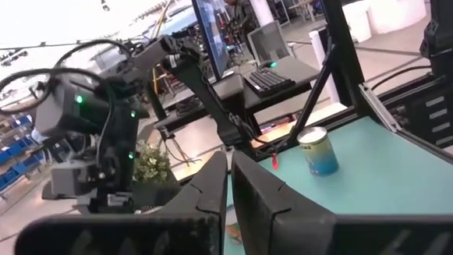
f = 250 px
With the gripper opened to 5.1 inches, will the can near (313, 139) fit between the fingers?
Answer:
yes
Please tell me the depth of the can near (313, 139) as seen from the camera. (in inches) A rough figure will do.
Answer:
23 inches
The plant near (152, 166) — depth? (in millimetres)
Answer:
658 millimetres
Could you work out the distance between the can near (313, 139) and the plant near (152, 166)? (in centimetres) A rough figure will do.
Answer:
40 centimetres
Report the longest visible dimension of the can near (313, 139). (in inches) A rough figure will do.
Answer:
5 inches
